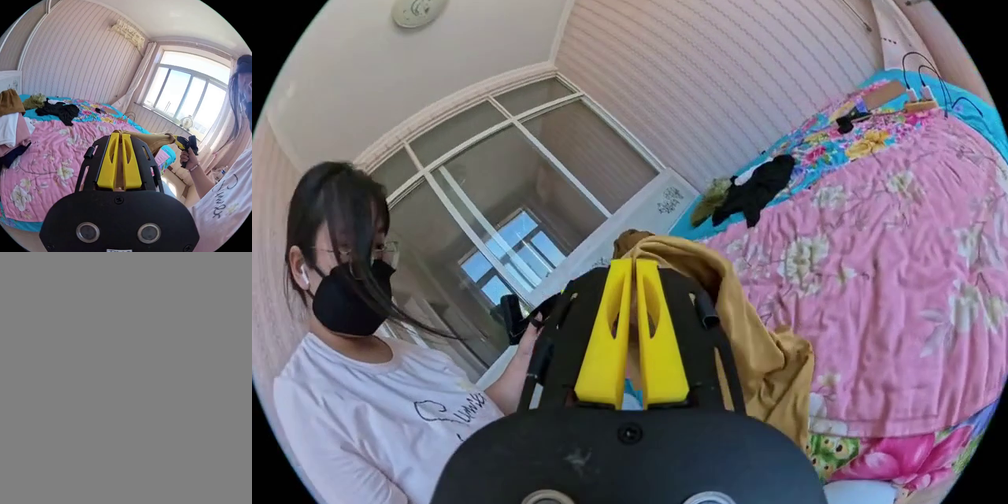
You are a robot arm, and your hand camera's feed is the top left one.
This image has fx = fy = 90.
Prompt: The surface at x=79, y=158 — depth? (Unit: m) Just the number.
Response: 0.463

Prompt: The black garment seen at x=60, y=109 — depth? (Unit: m) Just the number.
Response: 0.862

Prompt: The surface at x=51, y=85 — depth? (Unit: m) Just the number.
Response: 1.167

Prompt: The surface at x=54, y=75 — depth? (Unit: m) Just the number.
Response: 1.115

Prompt: The surface at x=142, y=168 — depth? (Unit: m) Just the number.
Response: 0.071

Prompt: The surface at x=77, y=85 — depth? (Unit: m) Just the number.
Response: 1.525

